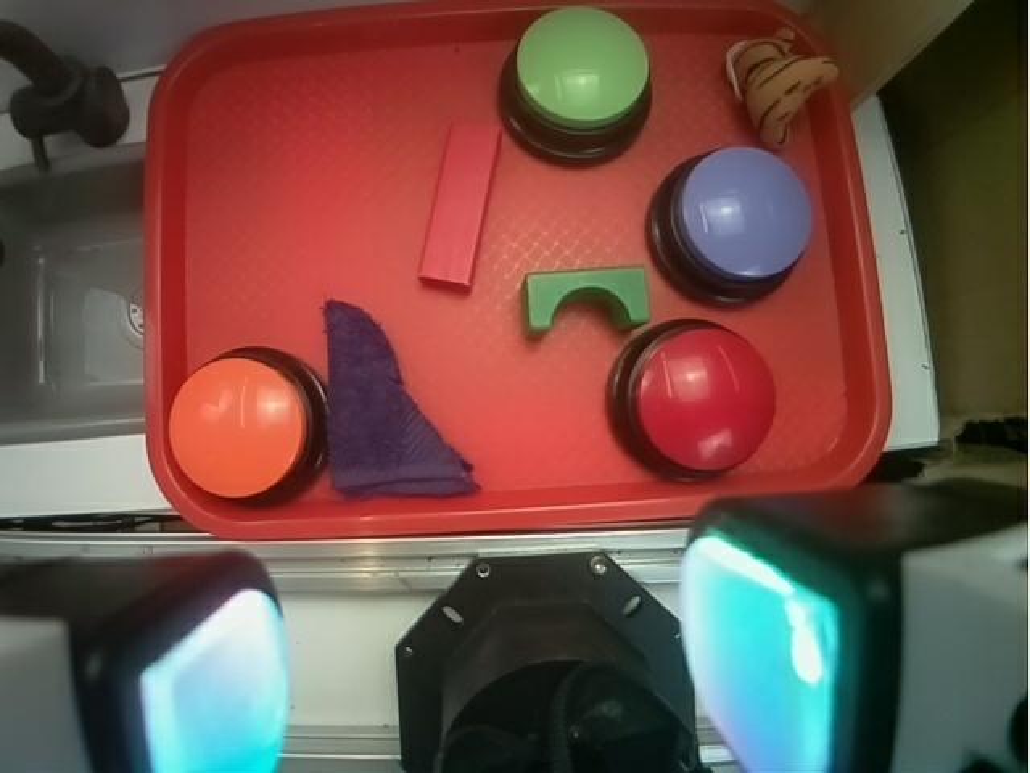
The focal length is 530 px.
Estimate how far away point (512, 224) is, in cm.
30.1
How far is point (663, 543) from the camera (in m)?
0.285
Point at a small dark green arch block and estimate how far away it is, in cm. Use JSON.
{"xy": [591, 293], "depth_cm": 27.8}
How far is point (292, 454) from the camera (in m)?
0.262
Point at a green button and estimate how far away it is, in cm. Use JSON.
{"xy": [581, 73], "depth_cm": 27.6}
